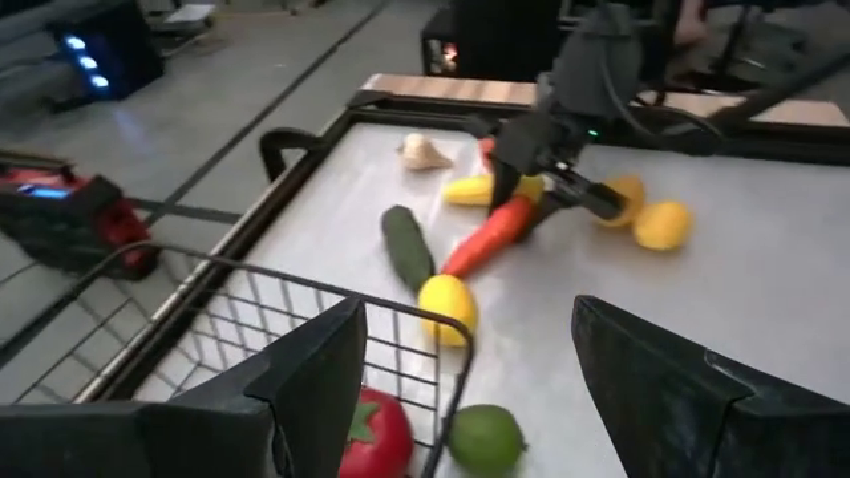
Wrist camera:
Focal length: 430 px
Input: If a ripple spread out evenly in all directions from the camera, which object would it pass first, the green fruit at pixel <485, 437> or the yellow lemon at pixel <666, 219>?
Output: the green fruit
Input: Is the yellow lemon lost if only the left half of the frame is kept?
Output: yes
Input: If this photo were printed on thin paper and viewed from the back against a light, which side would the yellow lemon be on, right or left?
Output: left
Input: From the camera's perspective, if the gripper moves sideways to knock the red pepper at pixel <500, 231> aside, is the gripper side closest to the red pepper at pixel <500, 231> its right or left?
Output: right
